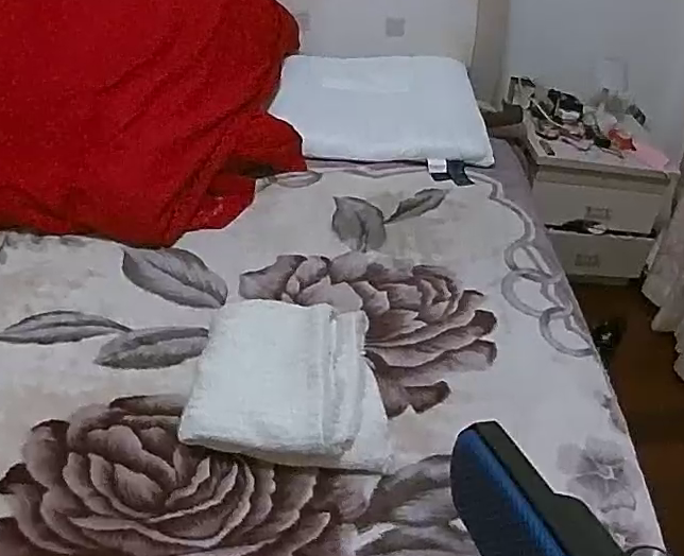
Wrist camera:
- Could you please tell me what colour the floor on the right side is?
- The floor is a dark reddish brown.
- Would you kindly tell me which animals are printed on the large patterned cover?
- It has flowers, not animals.
- Roughly how far is the spot at (312, 124) from the spot at (409, 143) in the actual scene?
- ~0.22 m
- Let me check the distance from the neat rectangle at (287, 396) to the spot at (387, 22).
- ~1.13 m
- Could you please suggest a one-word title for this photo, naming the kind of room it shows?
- Bedroom
- Can you tell how far the neat rectangle at (287, 396) is from the camera?
- ~0.80 m
